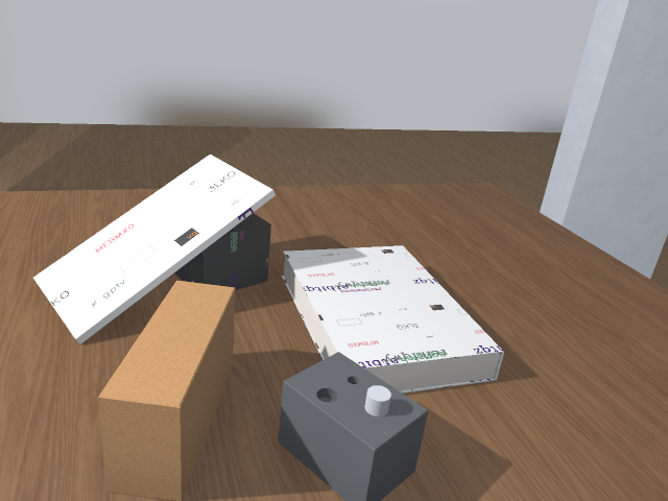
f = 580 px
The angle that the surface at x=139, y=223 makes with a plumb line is 62°.
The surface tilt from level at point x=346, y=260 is 0°.
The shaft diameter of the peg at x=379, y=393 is 15 mm.
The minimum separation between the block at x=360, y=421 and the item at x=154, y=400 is 49 mm.
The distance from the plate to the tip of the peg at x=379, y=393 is 12 mm.
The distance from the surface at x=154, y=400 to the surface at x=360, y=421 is 119 mm.
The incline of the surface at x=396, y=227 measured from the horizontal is 0°.
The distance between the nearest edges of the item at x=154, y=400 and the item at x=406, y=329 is 74 mm.
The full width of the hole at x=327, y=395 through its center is 14 mm.
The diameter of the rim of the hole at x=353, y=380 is 8 mm.
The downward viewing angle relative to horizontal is 25°.
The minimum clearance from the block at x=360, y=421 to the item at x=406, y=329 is 13 mm.
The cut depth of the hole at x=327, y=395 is 7 mm.
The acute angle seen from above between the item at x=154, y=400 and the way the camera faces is 1°.
